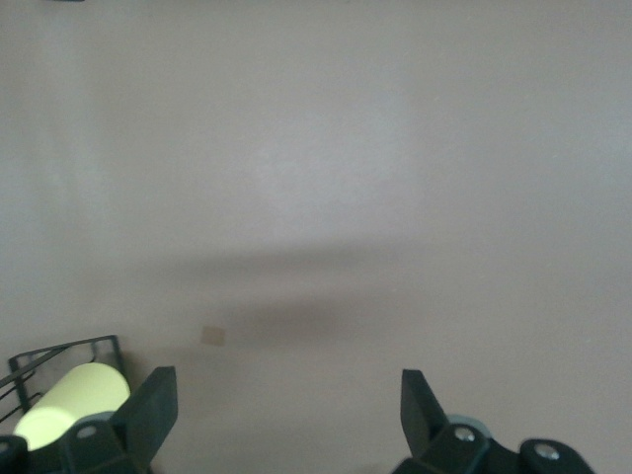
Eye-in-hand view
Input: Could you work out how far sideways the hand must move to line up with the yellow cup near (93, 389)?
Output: Approximately 21.8 cm left.
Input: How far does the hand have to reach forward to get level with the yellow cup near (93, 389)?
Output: Still 21.5 cm.
